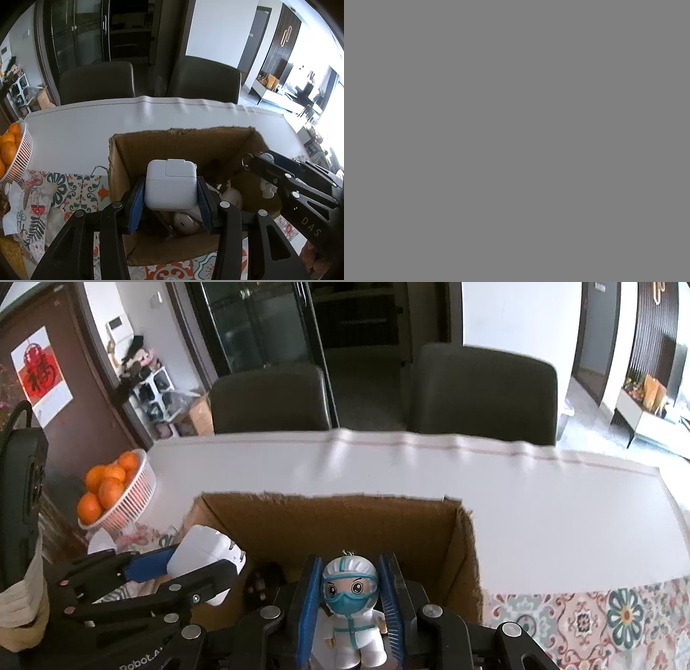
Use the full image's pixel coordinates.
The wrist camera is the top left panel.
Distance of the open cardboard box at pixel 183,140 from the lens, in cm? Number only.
18.5

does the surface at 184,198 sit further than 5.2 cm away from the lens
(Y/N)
Y

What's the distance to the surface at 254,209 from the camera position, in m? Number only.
0.204

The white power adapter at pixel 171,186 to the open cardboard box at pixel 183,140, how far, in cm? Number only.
9.3

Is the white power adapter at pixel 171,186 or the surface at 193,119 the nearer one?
white power adapter at pixel 171,186

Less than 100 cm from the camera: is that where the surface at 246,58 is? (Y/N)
N

